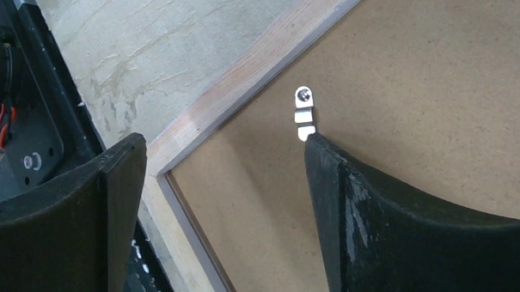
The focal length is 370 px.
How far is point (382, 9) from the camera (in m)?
0.138
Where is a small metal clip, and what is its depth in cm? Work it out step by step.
Location: (302, 96)
Opposite edges: (301, 86), (306, 139)
Apparent size = sqrt((306 - 301)**2 + (139 - 86)**2) = 53 px
True size ~ 2.2 cm
Depth = focal length * true size / apparent size = 370 * 2.2 / 53 = 15.4 cm
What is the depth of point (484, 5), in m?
0.120
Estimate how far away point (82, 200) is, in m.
0.085
